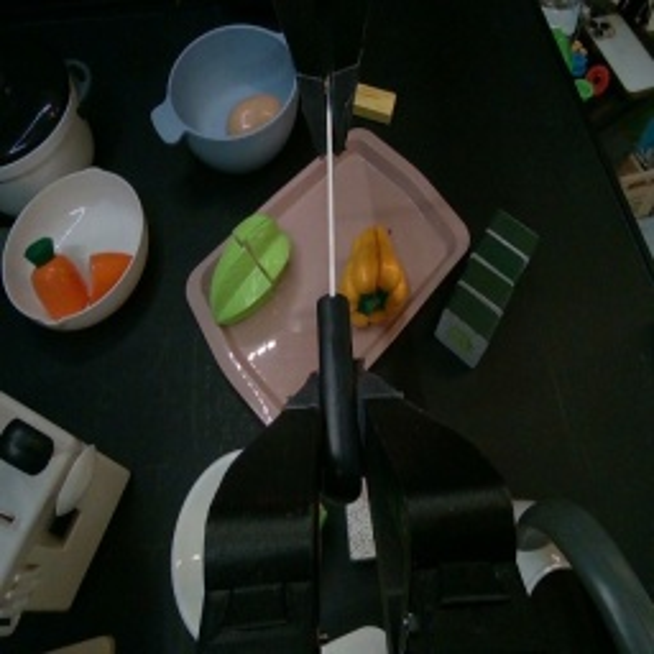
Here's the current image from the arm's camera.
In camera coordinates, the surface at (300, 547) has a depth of 7 cm.
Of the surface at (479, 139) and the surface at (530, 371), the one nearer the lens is the surface at (530, 371).
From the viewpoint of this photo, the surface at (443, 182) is 41 cm away.
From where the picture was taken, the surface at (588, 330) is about 34 cm away.
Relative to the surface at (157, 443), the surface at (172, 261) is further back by 6 cm.
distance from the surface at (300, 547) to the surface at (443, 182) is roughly 39 cm
